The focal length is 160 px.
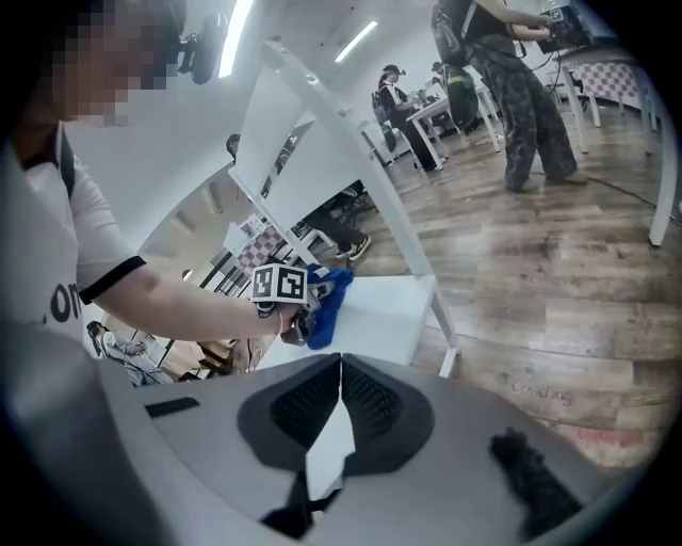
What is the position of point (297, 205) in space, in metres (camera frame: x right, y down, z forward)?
(-0.097, -0.146, 0.314)

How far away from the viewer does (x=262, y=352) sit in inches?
54.99

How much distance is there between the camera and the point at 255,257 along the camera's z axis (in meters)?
1.543

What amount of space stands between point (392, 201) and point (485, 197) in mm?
1232

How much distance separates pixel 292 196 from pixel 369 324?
0.293 metres

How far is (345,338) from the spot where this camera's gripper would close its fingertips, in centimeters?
19.3

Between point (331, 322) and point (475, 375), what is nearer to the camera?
point (331, 322)

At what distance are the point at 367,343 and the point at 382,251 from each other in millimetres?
1120

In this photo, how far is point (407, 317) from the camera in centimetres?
23.3

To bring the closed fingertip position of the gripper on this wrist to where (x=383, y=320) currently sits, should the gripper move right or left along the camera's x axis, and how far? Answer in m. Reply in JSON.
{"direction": "right", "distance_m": 0.073}

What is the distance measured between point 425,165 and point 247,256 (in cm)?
259.6

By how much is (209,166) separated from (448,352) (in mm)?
3674

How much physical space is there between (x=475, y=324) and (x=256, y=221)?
7.237 ft

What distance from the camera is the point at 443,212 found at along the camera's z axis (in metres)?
1.078

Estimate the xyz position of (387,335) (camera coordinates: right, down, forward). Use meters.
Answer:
(0.067, 0.094, 0.234)

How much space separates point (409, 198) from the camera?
1675 mm

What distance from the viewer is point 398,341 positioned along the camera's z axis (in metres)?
0.215

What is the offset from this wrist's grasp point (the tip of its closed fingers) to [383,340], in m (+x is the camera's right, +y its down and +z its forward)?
(0.068, 0.049, 0.127)

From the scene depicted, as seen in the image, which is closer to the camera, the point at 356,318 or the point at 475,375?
the point at 356,318

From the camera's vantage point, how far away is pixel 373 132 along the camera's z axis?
4220 millimetres

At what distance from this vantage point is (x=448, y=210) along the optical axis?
1.056m

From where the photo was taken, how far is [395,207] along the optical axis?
0.665 feet

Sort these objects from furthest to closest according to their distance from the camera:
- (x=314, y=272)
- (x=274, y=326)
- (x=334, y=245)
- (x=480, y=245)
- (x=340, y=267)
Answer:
(x=334, y=245) > (x=340, y=267) > (x=480, y=245) > (x=314, y=272) > (x=274, y=326)

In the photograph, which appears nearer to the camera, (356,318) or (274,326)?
(274,326)

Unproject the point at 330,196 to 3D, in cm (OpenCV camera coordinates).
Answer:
(-2.2, -12.9, 24.9)

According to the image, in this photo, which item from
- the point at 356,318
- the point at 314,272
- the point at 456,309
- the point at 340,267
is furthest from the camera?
the point at 340,267

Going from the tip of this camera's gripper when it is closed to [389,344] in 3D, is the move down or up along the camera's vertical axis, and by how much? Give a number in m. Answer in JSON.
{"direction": "down", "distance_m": 0.051}
